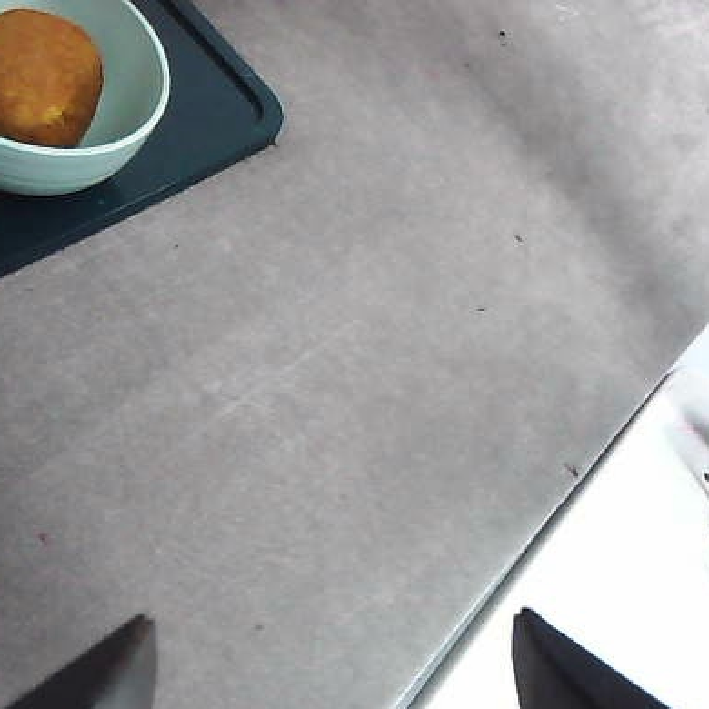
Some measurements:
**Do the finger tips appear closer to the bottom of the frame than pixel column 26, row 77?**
Yes.

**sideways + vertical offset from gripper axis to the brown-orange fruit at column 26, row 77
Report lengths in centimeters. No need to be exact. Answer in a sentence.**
The sideways and vertical offset from the gripper's axis to the brown-orange fruit at column 26, row 77 is 13 cm left and 9 cm up.

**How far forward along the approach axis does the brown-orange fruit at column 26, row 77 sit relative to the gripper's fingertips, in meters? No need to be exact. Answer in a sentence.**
Moving straight along its axis, the tool tip reaches the level of the brown-orange fruit at column 26, row 77 after 0.28 m.

